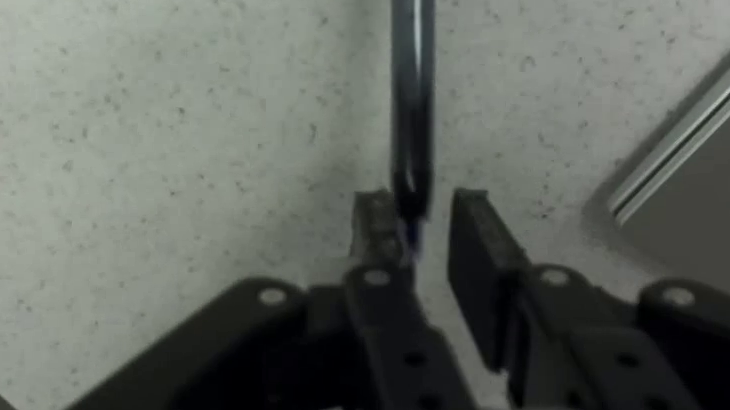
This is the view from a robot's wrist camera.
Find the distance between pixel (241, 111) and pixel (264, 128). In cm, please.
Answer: 1 cm
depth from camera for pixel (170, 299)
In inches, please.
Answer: 9 in
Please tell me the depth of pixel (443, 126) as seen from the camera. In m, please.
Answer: 0.23 m
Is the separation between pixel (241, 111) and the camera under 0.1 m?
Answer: nope
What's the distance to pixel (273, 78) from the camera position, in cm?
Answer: 21 cm
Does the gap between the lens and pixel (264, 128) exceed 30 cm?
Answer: nope
